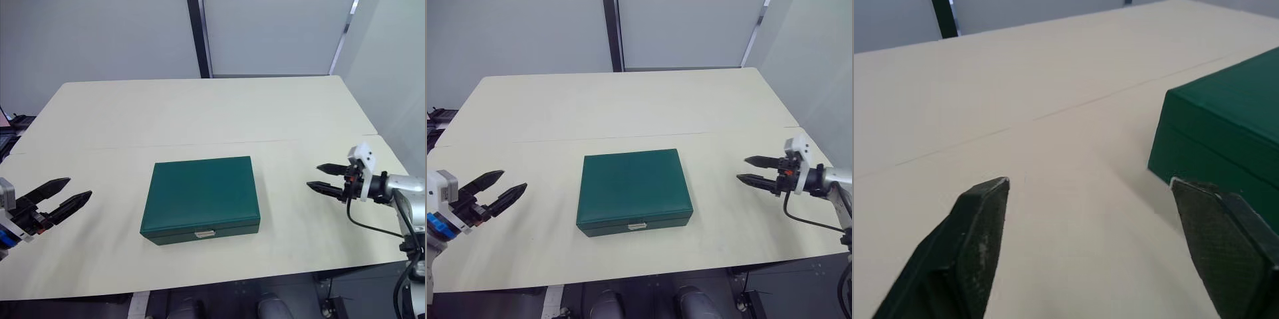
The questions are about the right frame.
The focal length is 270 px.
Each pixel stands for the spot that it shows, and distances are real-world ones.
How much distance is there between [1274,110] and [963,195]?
0.206 m

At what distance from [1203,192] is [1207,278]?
0.024 meters

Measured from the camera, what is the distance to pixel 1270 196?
6.53 inches

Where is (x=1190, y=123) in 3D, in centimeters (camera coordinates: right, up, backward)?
(9.3, 2.7, -19.8)

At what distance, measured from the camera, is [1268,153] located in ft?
0.519

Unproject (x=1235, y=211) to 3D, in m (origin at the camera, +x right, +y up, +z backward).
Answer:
(0.043, -0.013, -0.067)

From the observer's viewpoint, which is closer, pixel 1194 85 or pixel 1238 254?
pixel 1238 254

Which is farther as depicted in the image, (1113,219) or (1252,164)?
(1113,219)

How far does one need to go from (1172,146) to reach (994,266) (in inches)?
7.26

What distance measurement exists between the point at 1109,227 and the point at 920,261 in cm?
16.6

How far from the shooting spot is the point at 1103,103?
0.345 meters

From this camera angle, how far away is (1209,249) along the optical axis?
0.244 ft

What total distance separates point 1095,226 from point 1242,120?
0.416 feet

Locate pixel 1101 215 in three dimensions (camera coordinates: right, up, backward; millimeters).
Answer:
(28, -46, -217)

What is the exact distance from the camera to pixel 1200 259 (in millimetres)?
78

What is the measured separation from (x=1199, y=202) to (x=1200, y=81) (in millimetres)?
173

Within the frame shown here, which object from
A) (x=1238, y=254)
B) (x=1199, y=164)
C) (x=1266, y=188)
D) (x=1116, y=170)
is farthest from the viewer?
(x=1116, y=170)

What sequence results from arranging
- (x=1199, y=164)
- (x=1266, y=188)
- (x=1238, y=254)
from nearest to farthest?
1. (x=1238, y=254)
2. (x=1266, y=188)
3. (x=1199, y=164)

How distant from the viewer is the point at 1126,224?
209mm

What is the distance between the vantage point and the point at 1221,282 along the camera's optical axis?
6.9cm

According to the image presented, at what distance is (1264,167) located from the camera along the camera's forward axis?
16.3 cm

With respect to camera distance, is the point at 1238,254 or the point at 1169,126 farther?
the point at 1169,126

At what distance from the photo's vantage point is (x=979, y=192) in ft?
0.255
